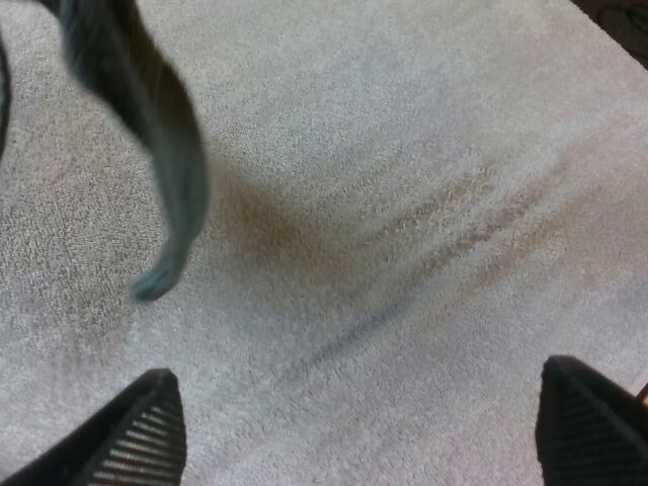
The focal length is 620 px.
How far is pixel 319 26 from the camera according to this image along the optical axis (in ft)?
1.73

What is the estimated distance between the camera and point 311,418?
1.201 feet

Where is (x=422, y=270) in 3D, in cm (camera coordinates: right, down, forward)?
(6.0, 1.2, 43.4)

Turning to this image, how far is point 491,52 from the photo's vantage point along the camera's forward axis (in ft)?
1.84

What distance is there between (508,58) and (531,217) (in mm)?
170

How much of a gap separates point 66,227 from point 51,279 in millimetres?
37

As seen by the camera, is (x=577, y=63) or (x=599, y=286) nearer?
(x=599, y=286)

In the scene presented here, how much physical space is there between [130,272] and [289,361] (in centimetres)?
11.3

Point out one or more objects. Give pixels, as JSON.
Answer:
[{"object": "lifted towel", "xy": [153, 142]}]

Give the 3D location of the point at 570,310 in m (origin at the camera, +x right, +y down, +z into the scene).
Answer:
(0.168, 0.041, 0.449)

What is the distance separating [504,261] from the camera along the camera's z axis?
454 mm

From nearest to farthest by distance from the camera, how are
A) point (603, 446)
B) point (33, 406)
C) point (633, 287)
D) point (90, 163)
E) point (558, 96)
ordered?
point (603, 446), point (33, 406), point (90, 163), point (633, 287), point (558, 96)

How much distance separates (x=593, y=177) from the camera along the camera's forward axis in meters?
0.52

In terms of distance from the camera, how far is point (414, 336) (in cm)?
40.8

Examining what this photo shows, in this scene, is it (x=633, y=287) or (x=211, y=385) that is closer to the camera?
(x=211, y=385)

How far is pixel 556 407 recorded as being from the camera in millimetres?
94

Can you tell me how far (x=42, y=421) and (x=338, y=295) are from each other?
0.613ft

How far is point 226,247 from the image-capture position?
406mm
